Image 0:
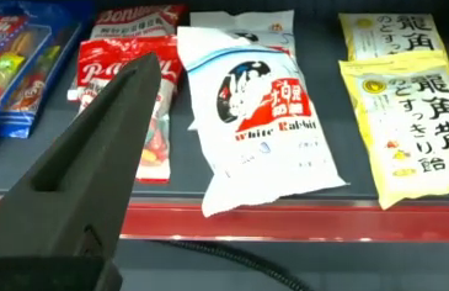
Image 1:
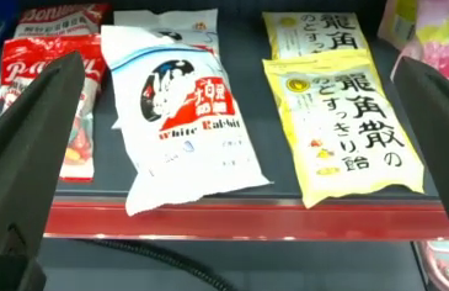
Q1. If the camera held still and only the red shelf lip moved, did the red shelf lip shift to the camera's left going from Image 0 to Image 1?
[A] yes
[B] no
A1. A

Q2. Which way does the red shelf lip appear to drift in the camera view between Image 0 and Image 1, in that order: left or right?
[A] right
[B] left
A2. B

